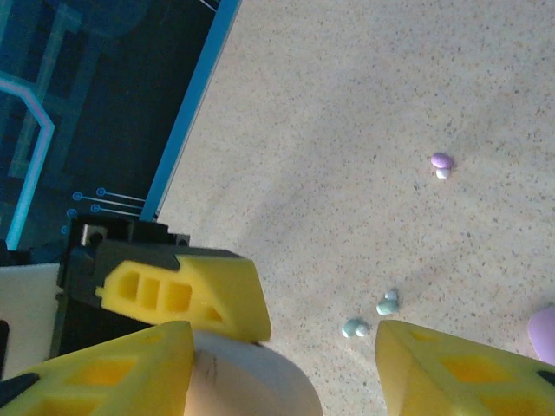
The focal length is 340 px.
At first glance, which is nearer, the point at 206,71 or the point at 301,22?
the point at 301,22

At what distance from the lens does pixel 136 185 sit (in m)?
0.734

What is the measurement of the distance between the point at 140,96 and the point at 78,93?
0.111m

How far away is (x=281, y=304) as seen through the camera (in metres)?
0.457

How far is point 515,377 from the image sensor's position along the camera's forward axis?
0.060 meters

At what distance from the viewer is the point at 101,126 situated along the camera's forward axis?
0.642m

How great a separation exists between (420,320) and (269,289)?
20.5 centimetres

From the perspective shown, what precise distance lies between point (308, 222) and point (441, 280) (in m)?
0.177

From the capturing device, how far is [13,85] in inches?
21.04

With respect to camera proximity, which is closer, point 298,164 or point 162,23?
point 298,164

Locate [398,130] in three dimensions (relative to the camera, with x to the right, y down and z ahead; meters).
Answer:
(0.138, -0.094, 0.391)

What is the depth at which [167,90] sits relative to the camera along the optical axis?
0.699m

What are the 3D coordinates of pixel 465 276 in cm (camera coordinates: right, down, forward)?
(17.9, 6.2, 32.3)

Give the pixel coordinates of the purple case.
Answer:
[545, 337]

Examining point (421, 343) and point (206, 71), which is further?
point (206, 71)

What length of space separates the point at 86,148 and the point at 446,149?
24.18 inches

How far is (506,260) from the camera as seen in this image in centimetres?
30.4

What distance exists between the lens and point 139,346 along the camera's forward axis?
0.074 m
